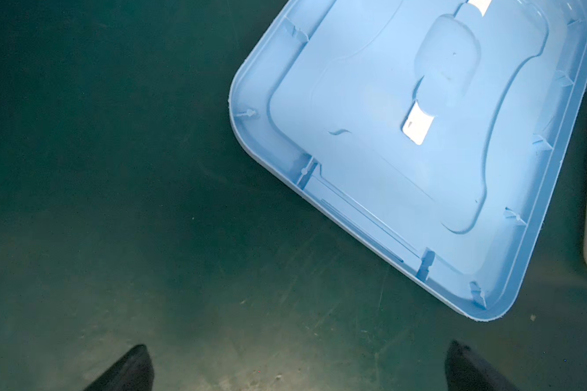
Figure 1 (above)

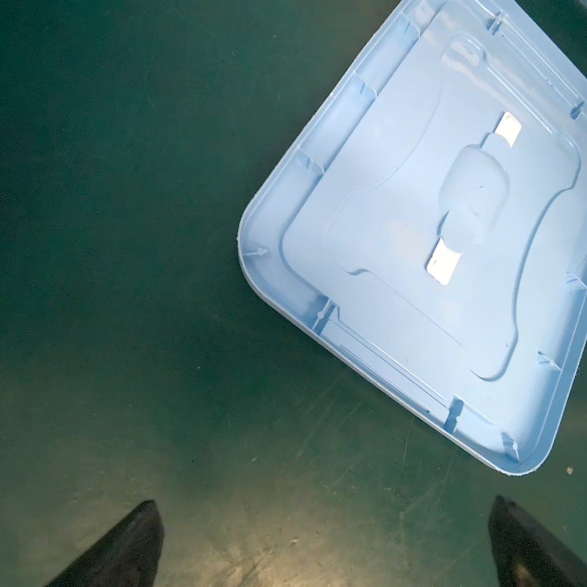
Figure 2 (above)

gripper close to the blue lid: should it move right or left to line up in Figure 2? right
